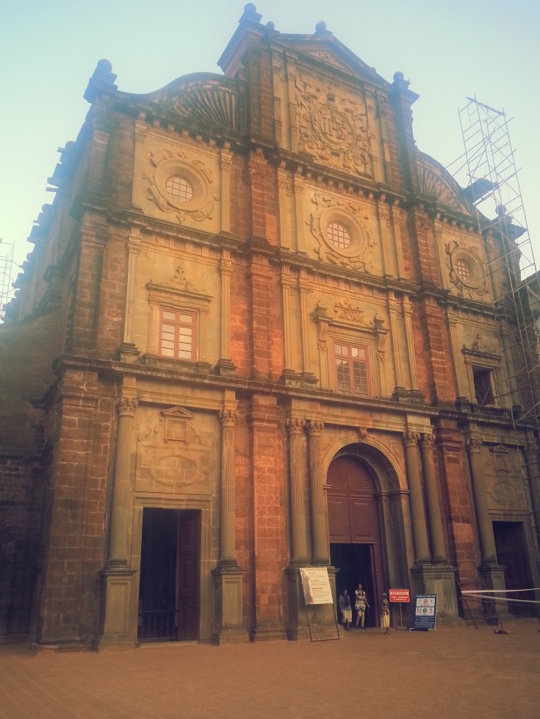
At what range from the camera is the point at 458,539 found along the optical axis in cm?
2221

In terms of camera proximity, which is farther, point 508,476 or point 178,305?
point 508,476

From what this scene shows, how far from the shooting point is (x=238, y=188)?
23.1 metres

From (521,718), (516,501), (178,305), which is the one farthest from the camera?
(516,501)

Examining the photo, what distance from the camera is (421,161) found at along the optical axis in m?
29.1

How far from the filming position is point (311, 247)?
23.7 m

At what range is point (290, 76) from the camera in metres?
26.0

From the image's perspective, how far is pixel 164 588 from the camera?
22.1 m

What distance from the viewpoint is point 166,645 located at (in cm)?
1662

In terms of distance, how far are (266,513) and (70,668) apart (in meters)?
7.41

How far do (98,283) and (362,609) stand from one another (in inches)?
539

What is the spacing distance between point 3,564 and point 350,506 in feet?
37.7

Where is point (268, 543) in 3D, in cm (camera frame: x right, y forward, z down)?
(-4, 1840, 558)

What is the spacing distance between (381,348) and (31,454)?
13176mm

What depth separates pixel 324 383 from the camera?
71.0 ft

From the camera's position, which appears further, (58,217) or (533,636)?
(58,217)

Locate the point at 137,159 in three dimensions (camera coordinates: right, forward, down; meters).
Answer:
(-4.65, 21.24, -7.02)

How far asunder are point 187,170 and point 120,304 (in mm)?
6311

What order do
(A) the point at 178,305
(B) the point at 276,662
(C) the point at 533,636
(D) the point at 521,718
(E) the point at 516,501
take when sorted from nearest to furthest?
1. (D) the point at 521,718
2. (B) the point at 276,662
3. (C) the point at 533,636
4. (A) the point at 178,305
5. (E) the point at 516,501

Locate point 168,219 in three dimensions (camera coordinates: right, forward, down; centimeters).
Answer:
(-354, 2120, -490)

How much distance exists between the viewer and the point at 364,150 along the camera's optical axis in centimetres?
2713

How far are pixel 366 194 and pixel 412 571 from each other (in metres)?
15.3

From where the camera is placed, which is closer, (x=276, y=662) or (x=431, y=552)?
(x=276, y=662)
